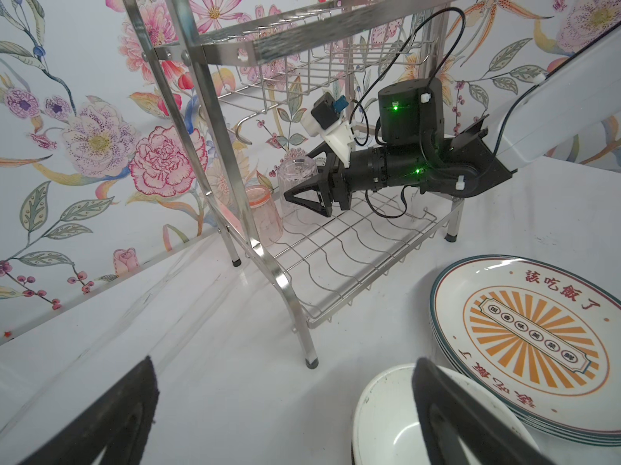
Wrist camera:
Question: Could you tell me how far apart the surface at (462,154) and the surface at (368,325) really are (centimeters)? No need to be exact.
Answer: 23 centimeters

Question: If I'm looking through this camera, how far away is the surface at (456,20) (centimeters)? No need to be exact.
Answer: 70 centimeters

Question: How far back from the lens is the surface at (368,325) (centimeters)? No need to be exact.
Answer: 37 centimeters

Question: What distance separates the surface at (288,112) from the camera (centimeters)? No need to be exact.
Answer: 63 centimeters

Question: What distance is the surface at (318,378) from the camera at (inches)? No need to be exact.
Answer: 13 inches

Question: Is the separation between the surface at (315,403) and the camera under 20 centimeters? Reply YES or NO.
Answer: NO

